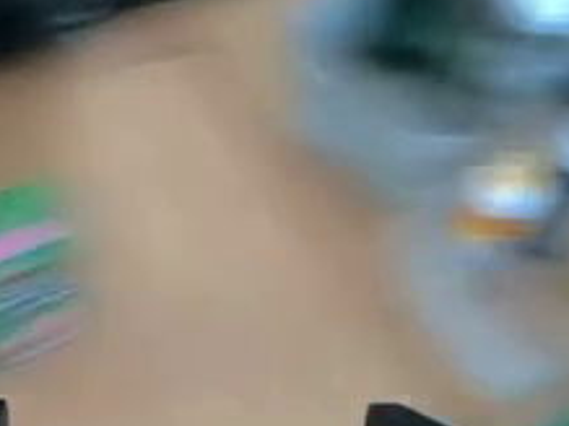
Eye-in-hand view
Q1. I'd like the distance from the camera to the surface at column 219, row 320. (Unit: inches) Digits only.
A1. 20.9

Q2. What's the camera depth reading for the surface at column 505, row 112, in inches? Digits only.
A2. 24.4

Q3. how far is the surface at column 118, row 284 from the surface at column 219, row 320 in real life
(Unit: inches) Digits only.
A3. 2.7

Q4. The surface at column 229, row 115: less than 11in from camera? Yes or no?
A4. No.

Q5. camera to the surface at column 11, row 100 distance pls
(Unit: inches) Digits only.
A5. 24.1

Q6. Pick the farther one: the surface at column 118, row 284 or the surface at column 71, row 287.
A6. surface at column 118, row 284

